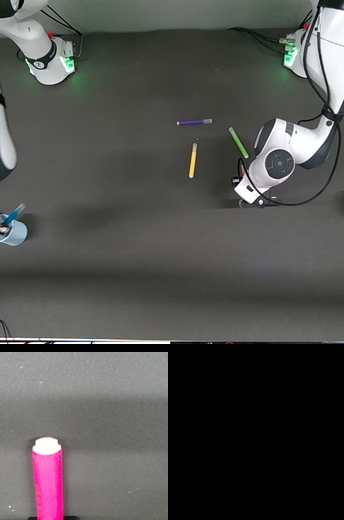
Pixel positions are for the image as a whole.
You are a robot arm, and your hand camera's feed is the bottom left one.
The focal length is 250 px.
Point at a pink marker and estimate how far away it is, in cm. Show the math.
Position in the image: (47, 484)
Endpoints: (37, 519), (64, 518)
Size in the image = sqrt((64 - 37)**2 + (519 - 518)**2) = 27 px
Physical size ~ 1.5 cm
Depth = focal length * physical size / size in the image = 250 * 1.5 / 27 = 13.9 cm
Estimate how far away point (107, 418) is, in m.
0.13
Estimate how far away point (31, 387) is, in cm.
12.8
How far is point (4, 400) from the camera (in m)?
0.13
